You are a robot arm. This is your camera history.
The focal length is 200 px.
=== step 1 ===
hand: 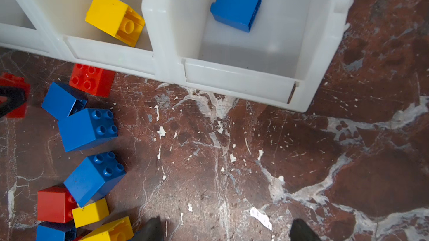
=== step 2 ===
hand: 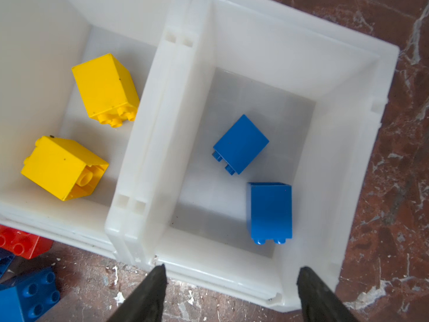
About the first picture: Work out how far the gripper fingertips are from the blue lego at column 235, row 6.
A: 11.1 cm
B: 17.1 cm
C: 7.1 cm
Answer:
B
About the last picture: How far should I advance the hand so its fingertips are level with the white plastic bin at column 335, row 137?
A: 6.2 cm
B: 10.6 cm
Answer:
A
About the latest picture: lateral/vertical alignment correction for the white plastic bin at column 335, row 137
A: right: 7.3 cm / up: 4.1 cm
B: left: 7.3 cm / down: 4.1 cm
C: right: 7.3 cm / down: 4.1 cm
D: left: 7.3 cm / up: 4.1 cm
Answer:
A
